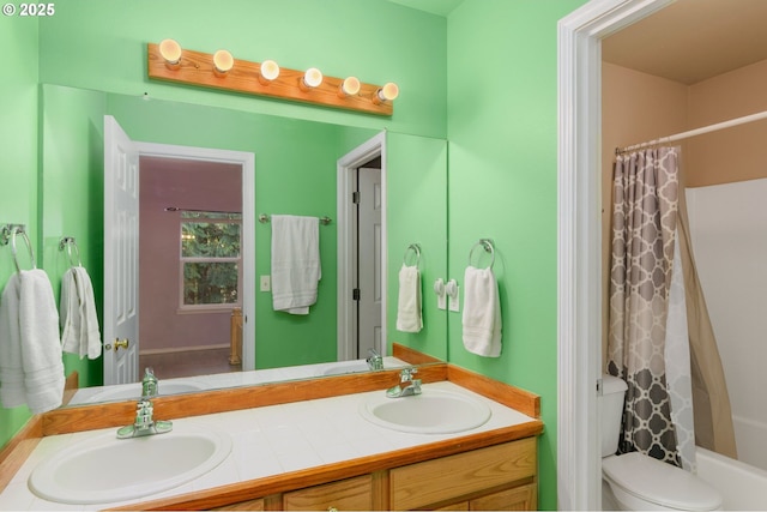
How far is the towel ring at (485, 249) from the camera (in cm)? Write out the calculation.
Edge pixels: (481, 238), (481, 267)
True size ~ 11.6 cm
Size in the image = 267 - 238 = 29 px
Focal length ~ 430 px
Depth = focal length * true size / size in the image = 430 * 11.6 / 29 = 172.0 cm
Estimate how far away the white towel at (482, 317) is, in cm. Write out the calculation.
Edge pixels: (482, 268), (482, 357)
True size ~ 34.5 cm
Size in the image = 357 - 268 = 89 px
Depth = focal length * true size / size in the image = 430 * 34.5 / 89 = 166.7 cm
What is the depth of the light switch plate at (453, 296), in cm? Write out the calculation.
Edge pixels: (452, 280), (453, 311)
True size ~ 14.1 cm
Size in the image = sqrt((453 - 452)**2 + (311 - 280)**2) = 31 px
Depth = focal length * true size / size in the image = 430 * 14.1 / 31 = 195.6 cm
